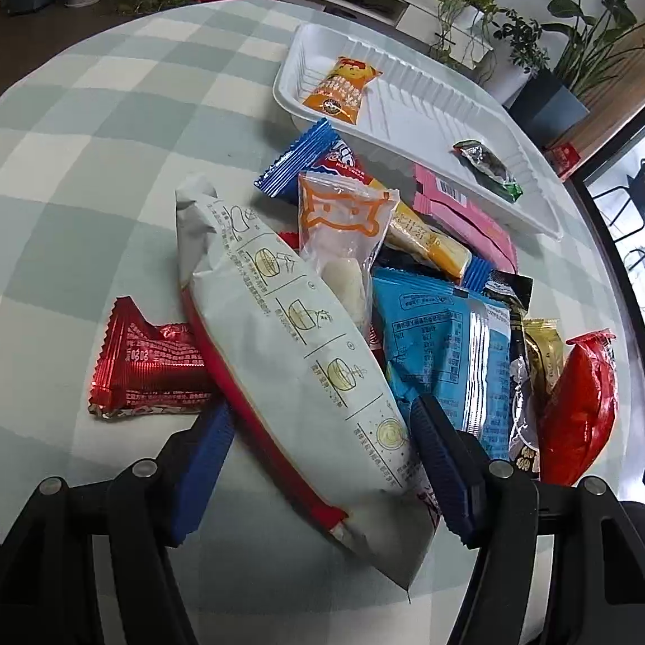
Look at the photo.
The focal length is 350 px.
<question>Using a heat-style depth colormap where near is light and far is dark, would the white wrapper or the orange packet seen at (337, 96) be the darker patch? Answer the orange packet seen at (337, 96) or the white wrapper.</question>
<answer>the orange packet</answer>
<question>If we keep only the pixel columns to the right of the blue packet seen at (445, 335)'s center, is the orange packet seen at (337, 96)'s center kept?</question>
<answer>no</answer>
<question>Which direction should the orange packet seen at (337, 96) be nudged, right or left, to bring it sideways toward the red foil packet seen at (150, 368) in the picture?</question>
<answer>left</answer>
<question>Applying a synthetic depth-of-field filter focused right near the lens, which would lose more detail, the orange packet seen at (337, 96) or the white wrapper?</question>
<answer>the orange packet</answer>
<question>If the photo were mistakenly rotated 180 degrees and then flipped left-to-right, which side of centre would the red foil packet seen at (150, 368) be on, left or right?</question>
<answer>left</answer>
